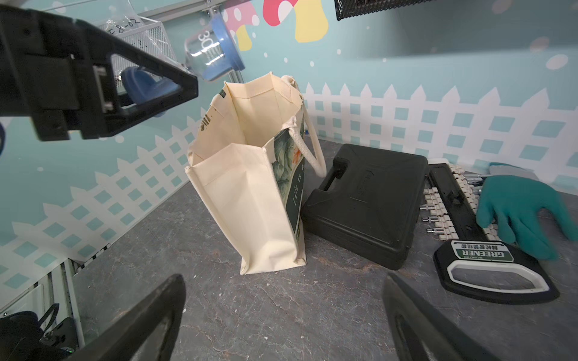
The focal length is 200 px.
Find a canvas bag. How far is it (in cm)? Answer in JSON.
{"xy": [247, 200], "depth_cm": 31.2}
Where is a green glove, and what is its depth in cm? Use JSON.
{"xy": [522, 206], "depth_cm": 34.6}
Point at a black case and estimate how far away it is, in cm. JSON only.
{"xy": [366, 203], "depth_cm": 37.7}
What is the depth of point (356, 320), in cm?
30.9
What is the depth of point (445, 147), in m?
0.494
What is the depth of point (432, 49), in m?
0.407
